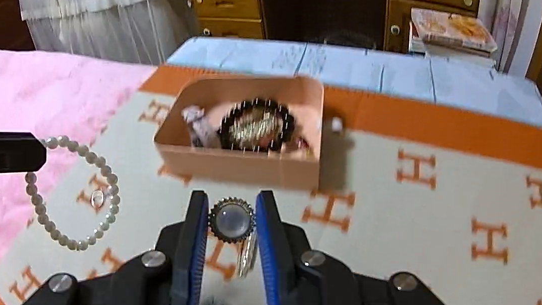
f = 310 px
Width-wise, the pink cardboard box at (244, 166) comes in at 18.5 cm.
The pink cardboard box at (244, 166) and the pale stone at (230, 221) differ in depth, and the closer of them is the pale stone.
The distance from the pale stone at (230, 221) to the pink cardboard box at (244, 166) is 17.9 cm.
